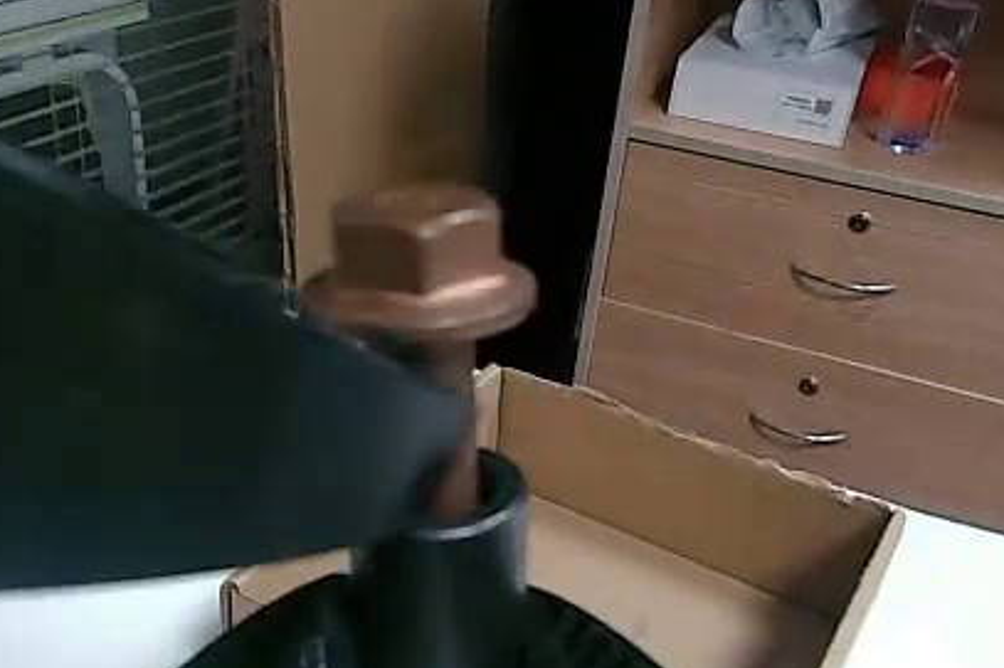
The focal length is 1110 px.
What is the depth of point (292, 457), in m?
0.09
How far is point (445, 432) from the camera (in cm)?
10.9
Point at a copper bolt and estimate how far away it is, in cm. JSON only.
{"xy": [425, 284], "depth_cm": 10.5}
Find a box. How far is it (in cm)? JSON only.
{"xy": [798, 99], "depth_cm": 113.2}
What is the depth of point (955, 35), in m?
1.09
